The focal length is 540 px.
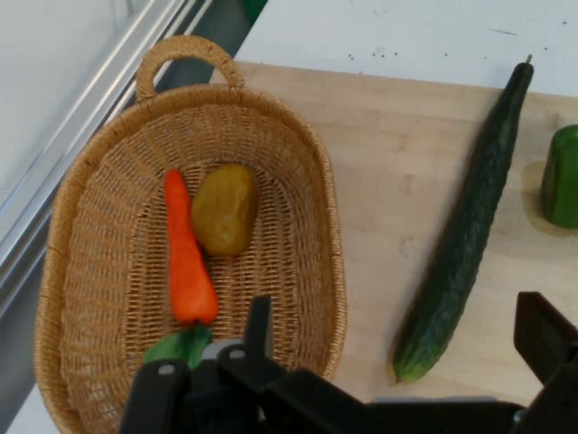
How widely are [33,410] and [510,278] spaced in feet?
1.500

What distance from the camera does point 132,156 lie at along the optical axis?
1.876 ft

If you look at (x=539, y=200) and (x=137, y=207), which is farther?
(x=137, y=207)

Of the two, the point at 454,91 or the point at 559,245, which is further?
the point at 454,91

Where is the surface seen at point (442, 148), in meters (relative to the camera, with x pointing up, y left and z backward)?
(0.070, -0.157, -0.565)

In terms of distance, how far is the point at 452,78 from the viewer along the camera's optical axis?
0.621 m

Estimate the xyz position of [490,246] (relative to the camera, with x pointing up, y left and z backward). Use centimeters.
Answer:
(-2.8, -18.6, -50.8)

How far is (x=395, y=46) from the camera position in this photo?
65.6 centimetres

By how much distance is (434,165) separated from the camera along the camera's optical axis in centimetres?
55.8

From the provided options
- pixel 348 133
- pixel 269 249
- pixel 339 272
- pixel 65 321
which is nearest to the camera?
pixel 339 272

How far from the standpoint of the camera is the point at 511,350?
46.4cm

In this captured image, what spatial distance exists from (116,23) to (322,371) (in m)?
0.583

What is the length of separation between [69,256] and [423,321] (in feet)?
1.066

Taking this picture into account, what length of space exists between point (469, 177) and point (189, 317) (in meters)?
0.290

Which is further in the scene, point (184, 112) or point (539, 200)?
point (184, 112)

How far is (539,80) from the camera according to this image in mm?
601

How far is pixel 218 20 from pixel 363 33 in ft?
0.898

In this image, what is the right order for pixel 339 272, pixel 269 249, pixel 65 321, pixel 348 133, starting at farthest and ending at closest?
pixel 348 133, pixel 269 249, pixel 65 321, pixel 339 272

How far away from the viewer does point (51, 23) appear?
67.7cm

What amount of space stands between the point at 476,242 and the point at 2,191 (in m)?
0.546

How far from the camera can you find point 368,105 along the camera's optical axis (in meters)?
0.602

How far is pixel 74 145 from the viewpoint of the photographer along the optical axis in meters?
0.681

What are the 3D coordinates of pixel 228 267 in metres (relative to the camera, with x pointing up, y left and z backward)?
(-0.050, 0.060, -0.534)
